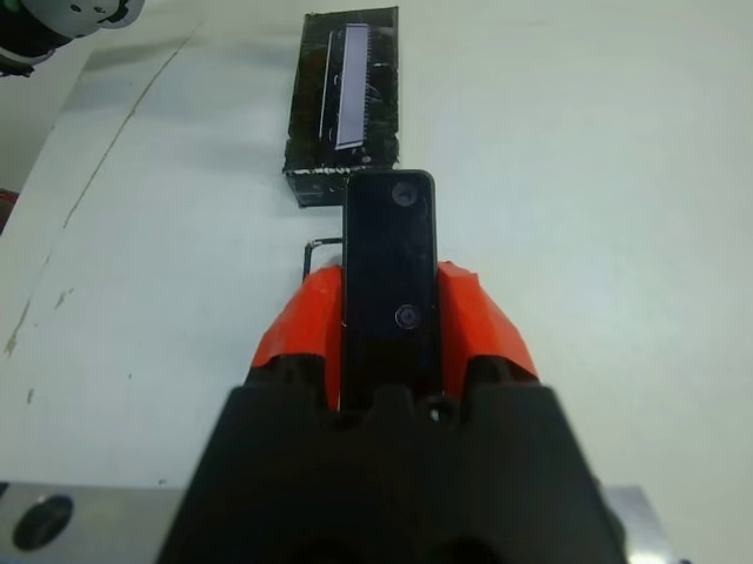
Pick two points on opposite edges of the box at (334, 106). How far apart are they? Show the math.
Real size ~ 5.3 cm
Endpoints: (292, 106), (397, 106)
Size in pixels = 397 - 292 = 105 px
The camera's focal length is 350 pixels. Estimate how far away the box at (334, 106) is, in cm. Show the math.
Depth = focal length * real size / size in pixels = 350 * 5.3 / 105 = 17.7 cm
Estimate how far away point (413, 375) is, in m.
0.101
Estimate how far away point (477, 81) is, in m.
0.198
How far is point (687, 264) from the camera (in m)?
0.150
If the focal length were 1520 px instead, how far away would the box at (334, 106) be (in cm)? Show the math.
Depth = focal length * real size / size in pixels = 1520 * 5.3 / 105 = 76.7 cm
